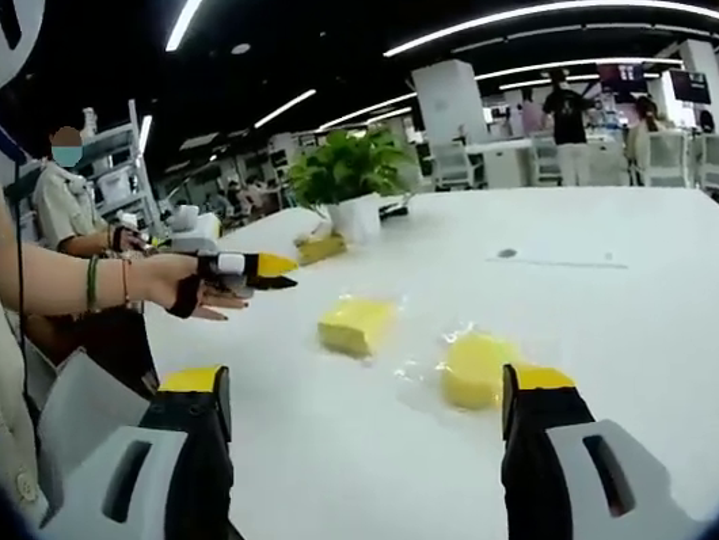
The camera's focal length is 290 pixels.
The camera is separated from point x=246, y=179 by 5.187 meters.
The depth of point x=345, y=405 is 0.300 meters.
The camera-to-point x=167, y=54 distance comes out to 1.948 meters.
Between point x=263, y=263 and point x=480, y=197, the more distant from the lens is point x=480, y=197.
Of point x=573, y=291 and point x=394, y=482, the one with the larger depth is point x=573, y=291.
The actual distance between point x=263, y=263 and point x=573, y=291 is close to 0.439 meters.
